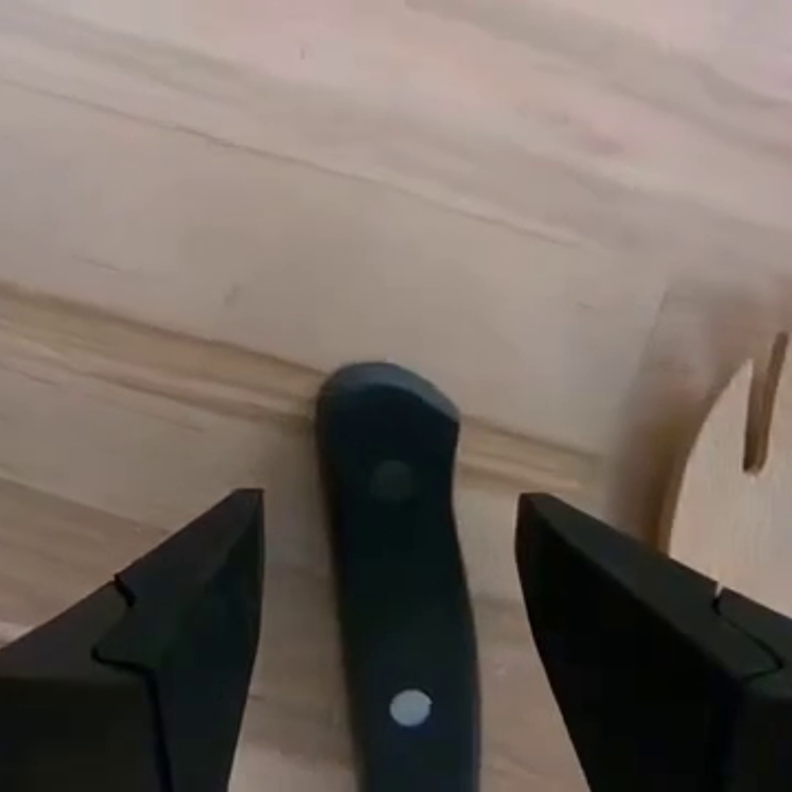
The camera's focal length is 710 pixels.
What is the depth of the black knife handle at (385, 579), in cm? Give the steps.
Actual span ≈ 2.2 cm
Edges: (335, 583), (465, 573)
Apparent span = √((465 - 335)² + (583 - 573)²) = 130 px
Depth = focal length · actual span / apparent span = 710 · 2.2 / 130 = 12.0 cm
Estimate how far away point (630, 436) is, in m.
0.13
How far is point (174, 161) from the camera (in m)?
0.11
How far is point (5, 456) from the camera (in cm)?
12.1
